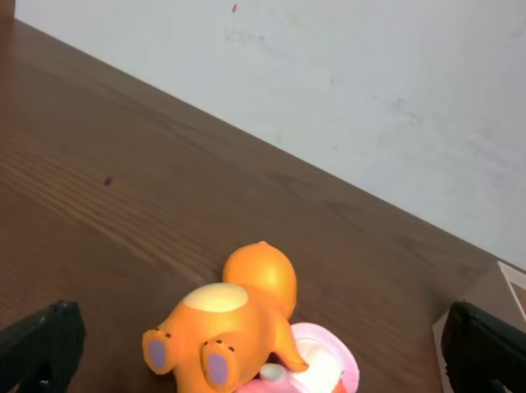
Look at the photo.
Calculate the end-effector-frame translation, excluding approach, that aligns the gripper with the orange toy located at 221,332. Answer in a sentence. To line the gripper up with the orange toy located at 221,332, it should move 1.9cm to the left and 9.4cm down.
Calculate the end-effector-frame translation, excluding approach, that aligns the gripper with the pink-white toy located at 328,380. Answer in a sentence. To line the gripper up with the pink-white toy located at 328,380, it should move 4.5cm to the right and 14.0cm down.
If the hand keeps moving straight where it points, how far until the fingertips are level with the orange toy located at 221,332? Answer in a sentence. Counting only the direction the gripper points, the orange toy located at 221,332 is ahead of the jaw tips by 8.4cm.
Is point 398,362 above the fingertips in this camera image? No.
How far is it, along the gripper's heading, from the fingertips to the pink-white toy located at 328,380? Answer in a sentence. In the gripper's forward direction, the gap from the tips to the pink-white toy located at 328,380 measures 8.9cm.
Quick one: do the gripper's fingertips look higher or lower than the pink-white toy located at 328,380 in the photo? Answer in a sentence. In the photo, the gripper's fingertips appear higher than the pink-white toy located at 328,380.
